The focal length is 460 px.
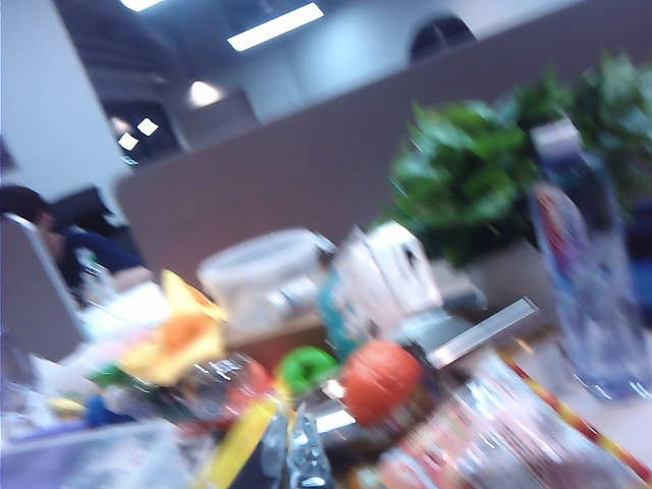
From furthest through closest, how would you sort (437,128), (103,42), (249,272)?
(103,42)
(249,272)
(437,128)

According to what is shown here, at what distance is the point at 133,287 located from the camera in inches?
67.46

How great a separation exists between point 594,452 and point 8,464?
0.578m

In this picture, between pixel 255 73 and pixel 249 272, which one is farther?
pixel 255 73

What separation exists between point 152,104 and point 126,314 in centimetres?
377.9

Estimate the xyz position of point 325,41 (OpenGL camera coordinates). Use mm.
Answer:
(-59, 1826, -4207)

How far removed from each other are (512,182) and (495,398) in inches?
6.75

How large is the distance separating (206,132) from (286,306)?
448.5 cm

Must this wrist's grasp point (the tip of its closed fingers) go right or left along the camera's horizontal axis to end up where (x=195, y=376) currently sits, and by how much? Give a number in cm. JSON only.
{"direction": "left", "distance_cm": 13.9}

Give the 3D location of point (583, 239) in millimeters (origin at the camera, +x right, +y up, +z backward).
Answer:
(196, 2, -364)

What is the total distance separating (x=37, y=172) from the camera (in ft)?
8.263

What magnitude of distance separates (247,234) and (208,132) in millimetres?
4203

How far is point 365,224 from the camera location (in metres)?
0.776

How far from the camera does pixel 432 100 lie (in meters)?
0.706

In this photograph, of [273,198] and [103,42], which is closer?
[273,198]

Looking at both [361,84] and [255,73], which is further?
[255,73]

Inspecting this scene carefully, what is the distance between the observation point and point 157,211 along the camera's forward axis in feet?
2.697

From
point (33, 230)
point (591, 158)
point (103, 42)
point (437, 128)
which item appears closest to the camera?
point (591, 158)

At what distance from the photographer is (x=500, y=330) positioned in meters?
0.372

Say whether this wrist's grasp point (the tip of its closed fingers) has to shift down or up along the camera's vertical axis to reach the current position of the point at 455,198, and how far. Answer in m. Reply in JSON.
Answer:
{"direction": "up", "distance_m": 0.078}

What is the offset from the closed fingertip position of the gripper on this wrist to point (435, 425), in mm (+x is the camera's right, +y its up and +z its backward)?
(80, -88, -224)

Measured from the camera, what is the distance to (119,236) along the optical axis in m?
2.106

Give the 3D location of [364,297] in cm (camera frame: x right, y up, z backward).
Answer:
(3.3, -5.6, -47.1)

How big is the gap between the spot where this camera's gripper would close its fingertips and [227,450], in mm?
288

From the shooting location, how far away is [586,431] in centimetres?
30.0

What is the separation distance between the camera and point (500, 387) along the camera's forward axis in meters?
0.320

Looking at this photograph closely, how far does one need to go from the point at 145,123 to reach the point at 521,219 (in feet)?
15.581
